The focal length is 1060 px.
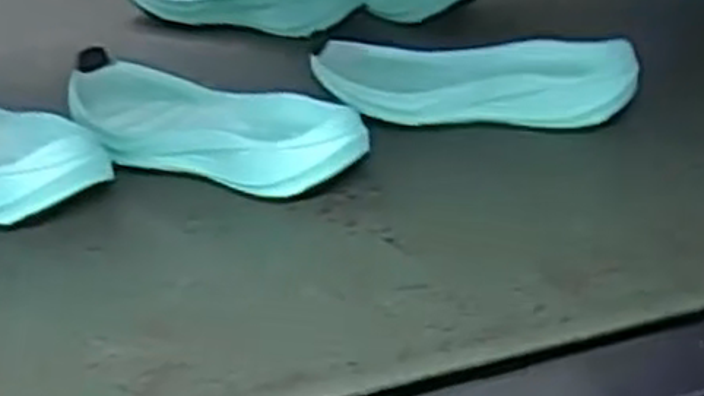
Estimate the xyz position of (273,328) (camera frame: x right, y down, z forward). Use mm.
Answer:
(-33, 55, 451)

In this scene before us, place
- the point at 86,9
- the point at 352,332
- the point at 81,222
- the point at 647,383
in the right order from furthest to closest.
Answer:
the point at 86,9 > the point at 81,222 > the point at 352,332 > the point at 647,383

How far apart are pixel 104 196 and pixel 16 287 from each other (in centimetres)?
9.2

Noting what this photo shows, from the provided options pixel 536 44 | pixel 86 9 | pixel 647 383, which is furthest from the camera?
pixel 86 9

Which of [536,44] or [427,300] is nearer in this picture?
[427,300]

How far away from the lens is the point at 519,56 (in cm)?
64.8

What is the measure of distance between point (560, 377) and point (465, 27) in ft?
1.61

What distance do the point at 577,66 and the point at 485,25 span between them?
0.733 ft

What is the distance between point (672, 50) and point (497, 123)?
0.19 metres

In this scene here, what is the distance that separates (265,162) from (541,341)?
0.626 ft

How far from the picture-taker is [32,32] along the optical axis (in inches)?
32.61

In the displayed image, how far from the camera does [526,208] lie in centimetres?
53.4

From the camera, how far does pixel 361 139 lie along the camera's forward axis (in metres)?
0.56

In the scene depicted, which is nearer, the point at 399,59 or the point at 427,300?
the point at 427,300

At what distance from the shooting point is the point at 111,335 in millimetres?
452

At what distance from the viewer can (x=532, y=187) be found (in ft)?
1.82

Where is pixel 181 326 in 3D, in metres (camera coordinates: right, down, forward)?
(-0.072, 0.055, 0.455)

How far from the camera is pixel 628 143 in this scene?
0.60 metres

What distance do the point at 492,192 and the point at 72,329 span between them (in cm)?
22.2

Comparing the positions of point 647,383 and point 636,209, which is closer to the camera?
point 647,383

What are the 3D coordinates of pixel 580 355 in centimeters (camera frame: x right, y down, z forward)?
(9.0, 6.2, 41.0)

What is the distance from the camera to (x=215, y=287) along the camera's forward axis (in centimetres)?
48.5

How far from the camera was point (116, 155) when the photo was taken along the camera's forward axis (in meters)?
0.59
